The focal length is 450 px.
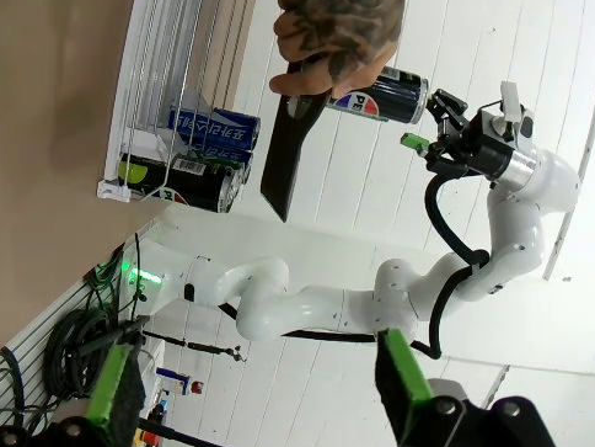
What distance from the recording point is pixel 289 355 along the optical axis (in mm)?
2426

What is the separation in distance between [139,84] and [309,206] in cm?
169.5

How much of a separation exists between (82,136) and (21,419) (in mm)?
526

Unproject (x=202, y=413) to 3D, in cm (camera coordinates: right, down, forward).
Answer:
(-58.3, 119.2, 258.5)

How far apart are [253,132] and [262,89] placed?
152.1cm

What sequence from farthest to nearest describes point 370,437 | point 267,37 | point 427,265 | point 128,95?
point 370,437
point 427,265
point 267,37
point 128,95

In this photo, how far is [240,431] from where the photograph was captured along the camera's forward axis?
260.6cm

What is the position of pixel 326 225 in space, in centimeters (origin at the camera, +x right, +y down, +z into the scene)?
(14.2, 1.2, 218.8)

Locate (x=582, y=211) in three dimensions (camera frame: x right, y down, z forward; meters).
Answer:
(1.585, -0.055, 2.133)

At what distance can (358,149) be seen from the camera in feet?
6.853

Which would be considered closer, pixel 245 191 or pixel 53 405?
pixel 53 405

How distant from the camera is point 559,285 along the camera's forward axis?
222.3 cm

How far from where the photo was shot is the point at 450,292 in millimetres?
818

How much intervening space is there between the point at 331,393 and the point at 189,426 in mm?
957

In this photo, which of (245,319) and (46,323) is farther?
(245,319)

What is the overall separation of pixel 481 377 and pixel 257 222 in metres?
1.608

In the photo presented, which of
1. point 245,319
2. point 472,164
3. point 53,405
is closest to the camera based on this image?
point 472,164

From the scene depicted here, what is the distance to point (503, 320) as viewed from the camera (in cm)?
228.3

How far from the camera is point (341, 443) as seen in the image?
2.587 metres

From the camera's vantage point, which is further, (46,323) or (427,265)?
(427,265)

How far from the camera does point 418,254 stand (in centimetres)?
221.9

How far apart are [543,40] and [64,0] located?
7.590 feet

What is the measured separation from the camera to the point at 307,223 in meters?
2.187
